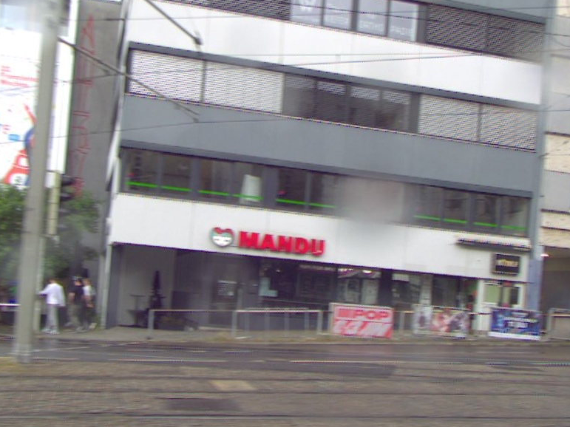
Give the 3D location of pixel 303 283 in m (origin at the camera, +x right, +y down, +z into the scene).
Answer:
(0.65, 2.46, 26.53)

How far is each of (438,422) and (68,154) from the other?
1257 inches

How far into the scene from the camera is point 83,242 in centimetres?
2921

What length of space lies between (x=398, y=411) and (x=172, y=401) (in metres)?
2.60

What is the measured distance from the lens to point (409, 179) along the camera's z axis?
86.6ft

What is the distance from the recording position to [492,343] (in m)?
23.3

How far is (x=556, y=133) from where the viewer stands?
2798cm

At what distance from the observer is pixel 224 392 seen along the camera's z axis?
354 inches

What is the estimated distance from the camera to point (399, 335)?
22088 millimetres

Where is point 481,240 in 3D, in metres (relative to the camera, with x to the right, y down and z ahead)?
(7.01, 0.98, 26.77)

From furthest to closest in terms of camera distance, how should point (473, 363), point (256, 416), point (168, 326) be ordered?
1. point (168, 326)
2. point (473, 363)
3. point (256, 416)

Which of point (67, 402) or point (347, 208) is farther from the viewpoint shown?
point (347, 208)

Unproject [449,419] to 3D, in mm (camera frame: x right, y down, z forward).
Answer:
(1744, 2116, 7730)

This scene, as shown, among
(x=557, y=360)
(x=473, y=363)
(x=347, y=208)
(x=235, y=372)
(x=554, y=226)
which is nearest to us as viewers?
(x=235, y=372)

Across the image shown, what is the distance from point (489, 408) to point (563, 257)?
24.3 meters

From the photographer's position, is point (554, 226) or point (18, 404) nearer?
point (18, 404)

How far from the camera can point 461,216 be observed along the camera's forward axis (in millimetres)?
26894

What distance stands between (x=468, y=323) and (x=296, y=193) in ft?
28.2

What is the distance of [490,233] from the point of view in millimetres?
27083

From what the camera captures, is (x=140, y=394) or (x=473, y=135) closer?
(x=140, y=394)

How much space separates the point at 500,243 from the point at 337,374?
56.2ft

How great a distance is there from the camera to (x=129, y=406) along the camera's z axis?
772 cm

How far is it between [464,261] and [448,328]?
172 inches
